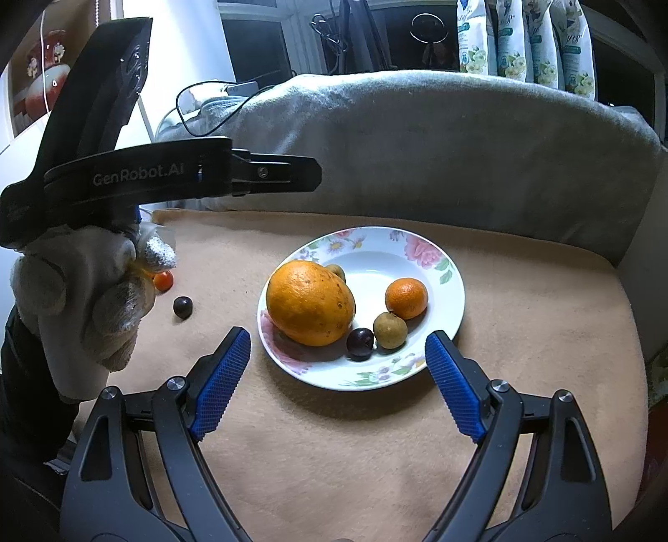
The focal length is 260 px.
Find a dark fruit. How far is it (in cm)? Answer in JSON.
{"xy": [360, 339], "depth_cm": 19.3}
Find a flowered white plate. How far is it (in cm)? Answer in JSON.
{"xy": [374, 257], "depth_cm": 26.8}
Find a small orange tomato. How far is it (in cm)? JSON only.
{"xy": [163, 281], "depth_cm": 31.3}
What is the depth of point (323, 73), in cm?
86.4
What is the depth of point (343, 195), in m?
0.306
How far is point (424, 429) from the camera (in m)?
0.143
